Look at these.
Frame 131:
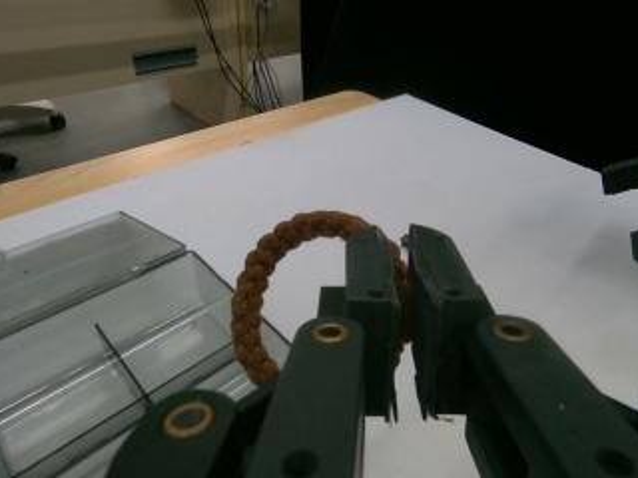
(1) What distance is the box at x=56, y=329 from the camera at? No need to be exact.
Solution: around 233 mm
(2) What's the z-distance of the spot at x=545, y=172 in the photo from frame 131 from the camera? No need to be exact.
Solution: around 459 mm
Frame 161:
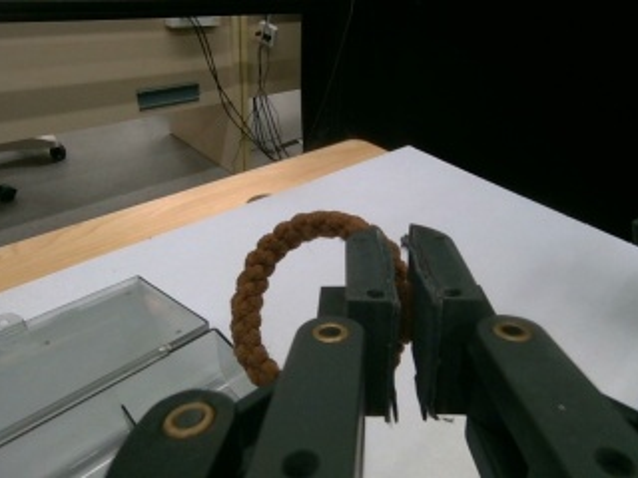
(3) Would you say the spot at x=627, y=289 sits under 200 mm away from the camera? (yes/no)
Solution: no
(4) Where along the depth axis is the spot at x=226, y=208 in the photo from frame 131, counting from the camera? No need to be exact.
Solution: around 378 mm
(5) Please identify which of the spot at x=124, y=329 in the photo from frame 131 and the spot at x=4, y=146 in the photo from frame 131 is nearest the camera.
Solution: the spot at x=124, y=329 in the photo from frame 131
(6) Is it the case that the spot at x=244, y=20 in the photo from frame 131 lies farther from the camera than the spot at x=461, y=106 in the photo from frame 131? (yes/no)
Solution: yes
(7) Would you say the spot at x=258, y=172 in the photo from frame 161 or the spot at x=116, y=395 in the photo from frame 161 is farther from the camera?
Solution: the spot at x=258, y=172 in the photo from frame 161
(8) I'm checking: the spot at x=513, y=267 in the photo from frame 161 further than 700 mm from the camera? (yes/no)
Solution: no
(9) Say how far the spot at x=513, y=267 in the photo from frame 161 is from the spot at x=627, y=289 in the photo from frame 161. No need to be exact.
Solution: around 108 mm
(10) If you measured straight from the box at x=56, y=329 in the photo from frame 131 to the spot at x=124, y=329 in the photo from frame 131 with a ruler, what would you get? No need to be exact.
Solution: around 36 mm
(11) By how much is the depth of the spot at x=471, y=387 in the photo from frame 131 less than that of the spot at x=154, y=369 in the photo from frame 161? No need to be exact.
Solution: 181 mm
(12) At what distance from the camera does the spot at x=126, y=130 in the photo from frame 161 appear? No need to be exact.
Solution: around 2065 mm
